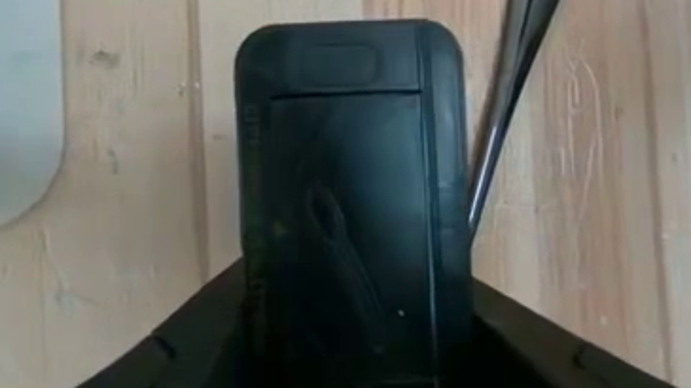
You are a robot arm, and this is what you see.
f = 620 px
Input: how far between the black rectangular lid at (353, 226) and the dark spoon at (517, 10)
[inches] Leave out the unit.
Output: 4.5
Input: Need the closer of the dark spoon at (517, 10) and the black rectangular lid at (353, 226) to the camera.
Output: black rectangular lid
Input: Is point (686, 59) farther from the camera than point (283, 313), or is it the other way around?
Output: point (686, 59)
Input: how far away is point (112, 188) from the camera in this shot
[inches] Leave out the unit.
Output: 6.1
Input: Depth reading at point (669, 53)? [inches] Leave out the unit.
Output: 6.9
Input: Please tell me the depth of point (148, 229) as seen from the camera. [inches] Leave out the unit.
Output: 6.2
